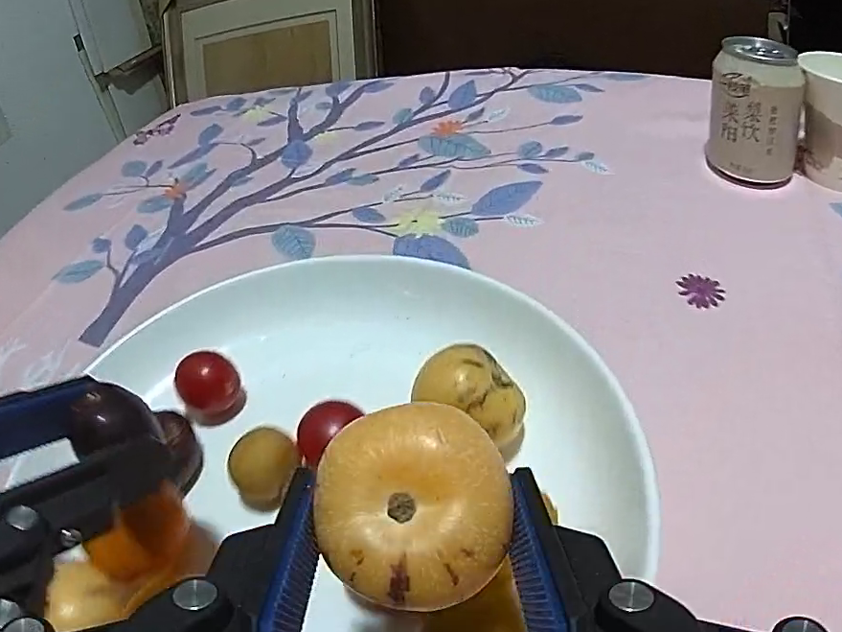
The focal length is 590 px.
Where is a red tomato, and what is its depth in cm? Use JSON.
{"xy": [307, 433], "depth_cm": 21.6}
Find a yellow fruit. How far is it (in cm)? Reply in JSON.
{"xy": [462, 376], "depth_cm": 20.3}
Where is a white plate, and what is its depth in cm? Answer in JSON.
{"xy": [334, 328], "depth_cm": 27.9}
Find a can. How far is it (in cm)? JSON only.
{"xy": [755, 78], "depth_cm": 29.7}
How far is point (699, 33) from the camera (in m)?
0.963
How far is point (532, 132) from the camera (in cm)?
43.2
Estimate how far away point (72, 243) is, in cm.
43.1
